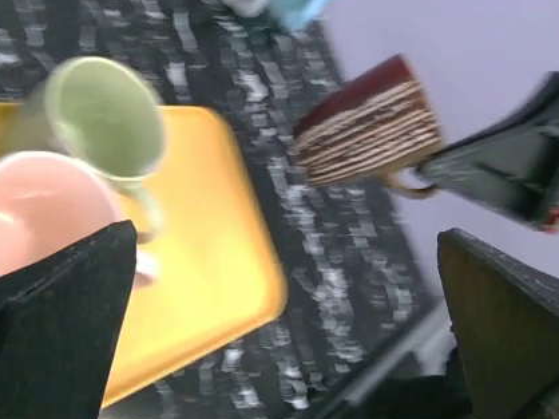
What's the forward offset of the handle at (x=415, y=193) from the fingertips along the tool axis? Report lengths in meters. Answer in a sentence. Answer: The gripper's remaining advance to be level with the handle at (x=415, y=193) is 0.138 m.
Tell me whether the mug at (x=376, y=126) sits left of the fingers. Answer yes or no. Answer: no
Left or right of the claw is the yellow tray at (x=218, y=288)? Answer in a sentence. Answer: The side of the gripper that the yellow tray at (x=218, y=288) is on is the left.
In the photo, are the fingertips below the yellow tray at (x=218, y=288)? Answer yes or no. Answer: No.
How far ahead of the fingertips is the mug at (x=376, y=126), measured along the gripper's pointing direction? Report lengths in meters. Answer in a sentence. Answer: The approach-axis offset between the TCP and the mug at (x=376, y=126) is 0.142 m.
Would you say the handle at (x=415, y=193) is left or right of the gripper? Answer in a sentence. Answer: To reach the handle at (x=415, y=193), the hand has to go right.
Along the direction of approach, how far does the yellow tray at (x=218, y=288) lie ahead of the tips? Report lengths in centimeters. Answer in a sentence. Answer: Moving straight along its axis, the tool tip reaches the level of the yellow tray at (x=218, y=288) after 14.4 cm.
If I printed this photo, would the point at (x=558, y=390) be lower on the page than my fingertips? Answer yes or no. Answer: Yes.
